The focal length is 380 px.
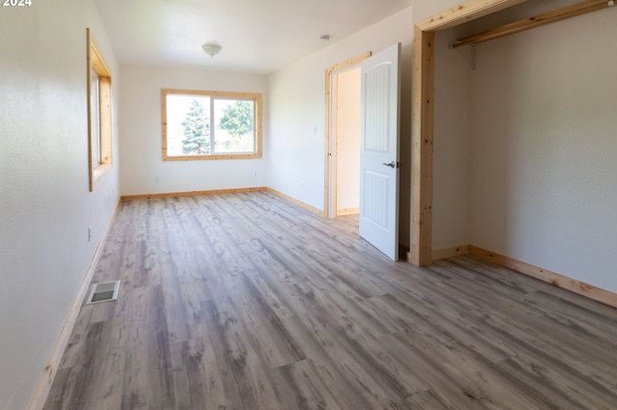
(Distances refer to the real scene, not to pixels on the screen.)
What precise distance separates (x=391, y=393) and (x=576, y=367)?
1080 millimetres

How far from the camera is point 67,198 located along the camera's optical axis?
2.54 metres

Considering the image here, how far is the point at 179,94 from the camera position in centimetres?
781

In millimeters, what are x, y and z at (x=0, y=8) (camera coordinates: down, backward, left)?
(-736, -1427, 1151)

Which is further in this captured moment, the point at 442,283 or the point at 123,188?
the point at 123,188

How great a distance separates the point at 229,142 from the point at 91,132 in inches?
192

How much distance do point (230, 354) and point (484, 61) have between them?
359 cm

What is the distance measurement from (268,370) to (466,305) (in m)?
1.64

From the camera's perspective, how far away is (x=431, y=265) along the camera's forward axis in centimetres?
381

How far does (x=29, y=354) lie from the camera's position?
1.64m

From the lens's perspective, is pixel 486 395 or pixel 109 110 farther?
pixel 109 110

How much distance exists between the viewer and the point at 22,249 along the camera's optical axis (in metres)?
1.59

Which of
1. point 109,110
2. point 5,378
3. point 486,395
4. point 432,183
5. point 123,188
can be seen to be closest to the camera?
point 5,378

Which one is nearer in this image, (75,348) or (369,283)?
(75,348)

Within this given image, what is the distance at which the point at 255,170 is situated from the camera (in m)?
8.68

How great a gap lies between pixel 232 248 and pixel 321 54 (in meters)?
3.48

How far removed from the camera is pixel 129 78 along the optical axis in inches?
291

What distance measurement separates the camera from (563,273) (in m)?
3.25

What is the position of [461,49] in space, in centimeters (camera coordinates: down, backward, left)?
(-158, -392, -155)

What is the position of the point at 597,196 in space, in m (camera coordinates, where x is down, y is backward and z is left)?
(-0.07, -3.00, -2.24)

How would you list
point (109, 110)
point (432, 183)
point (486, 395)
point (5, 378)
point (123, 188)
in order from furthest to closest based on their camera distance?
point (123, 188) > point (109, 110) > point (432, 183) > point (486, 395) > point (5, 378)

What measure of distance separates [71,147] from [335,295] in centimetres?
224

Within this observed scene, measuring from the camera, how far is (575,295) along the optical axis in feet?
10.1
